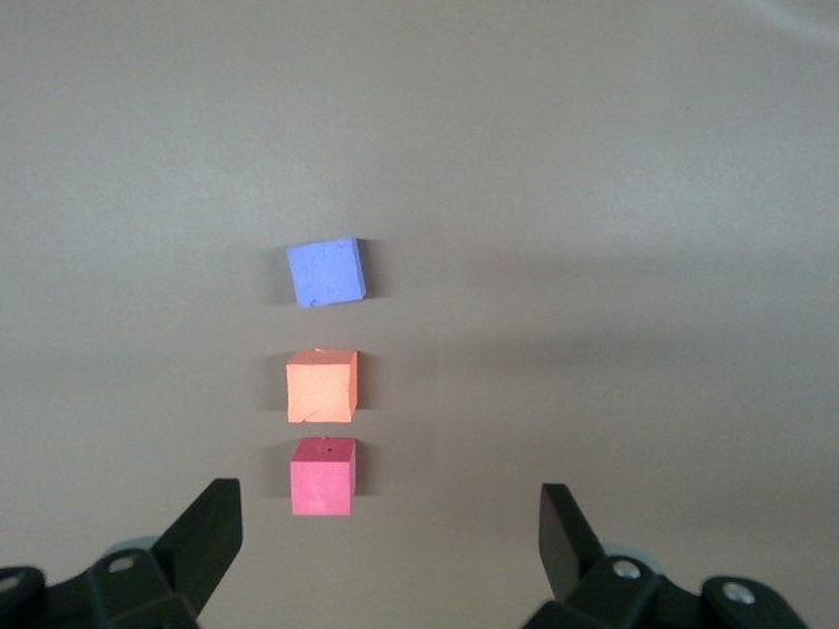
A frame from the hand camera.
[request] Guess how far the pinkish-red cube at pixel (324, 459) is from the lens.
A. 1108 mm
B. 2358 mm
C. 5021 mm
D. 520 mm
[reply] D. 520 mm
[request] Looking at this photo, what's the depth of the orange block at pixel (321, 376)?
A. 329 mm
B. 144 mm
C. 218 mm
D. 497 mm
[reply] D. 497 mm
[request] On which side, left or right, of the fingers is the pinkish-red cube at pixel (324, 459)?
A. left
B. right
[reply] A. left
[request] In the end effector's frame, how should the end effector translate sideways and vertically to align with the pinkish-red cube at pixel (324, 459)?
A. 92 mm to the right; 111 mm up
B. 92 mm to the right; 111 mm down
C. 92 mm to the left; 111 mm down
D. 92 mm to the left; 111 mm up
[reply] C. 92 mm to the left; 111 mm down
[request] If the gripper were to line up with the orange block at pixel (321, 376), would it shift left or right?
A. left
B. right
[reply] A. left
